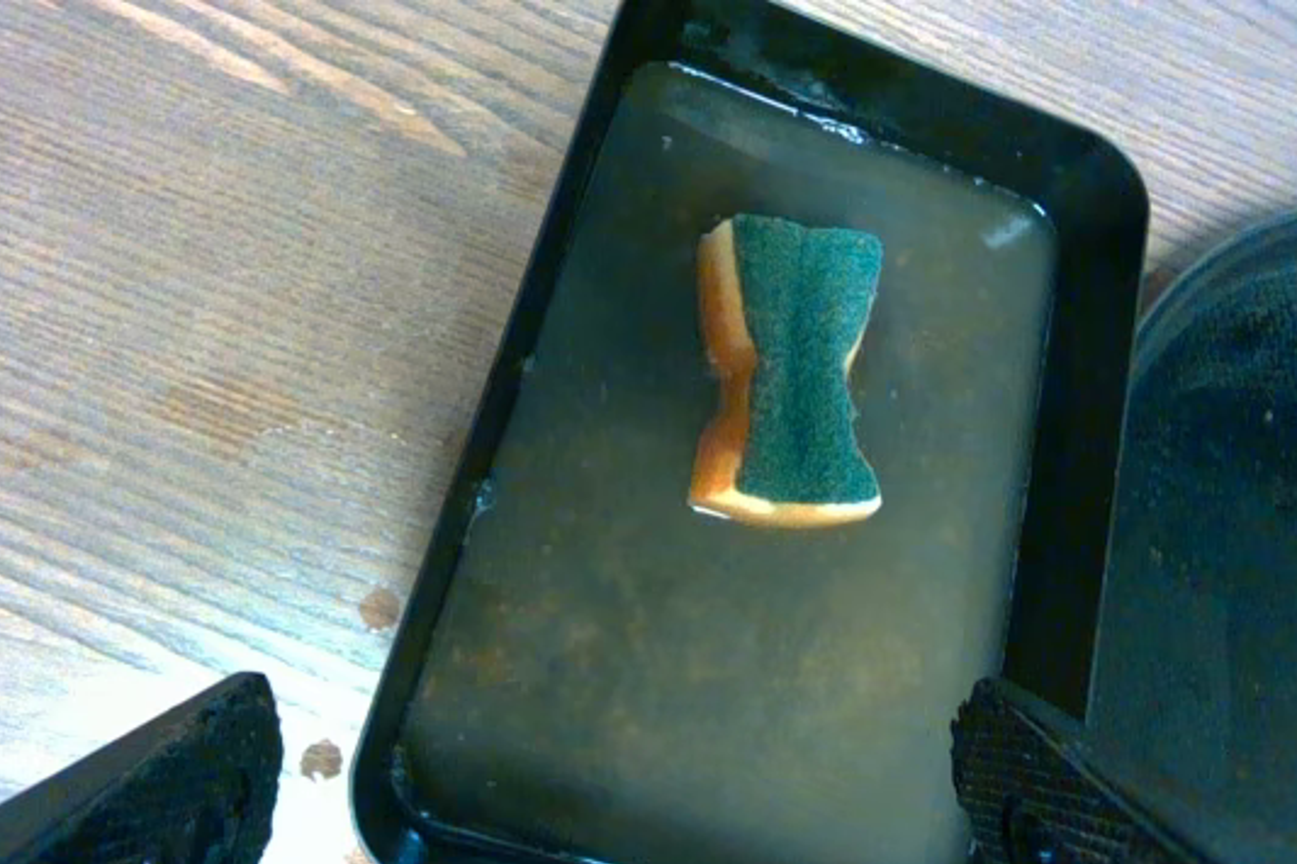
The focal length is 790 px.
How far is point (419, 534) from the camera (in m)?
0.233
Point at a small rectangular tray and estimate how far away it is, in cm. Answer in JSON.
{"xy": [745, 47], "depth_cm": 26.6}
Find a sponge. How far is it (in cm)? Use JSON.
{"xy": [789, 276], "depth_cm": 24.0}
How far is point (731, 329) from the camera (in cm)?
24.2
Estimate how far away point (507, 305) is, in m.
0.253
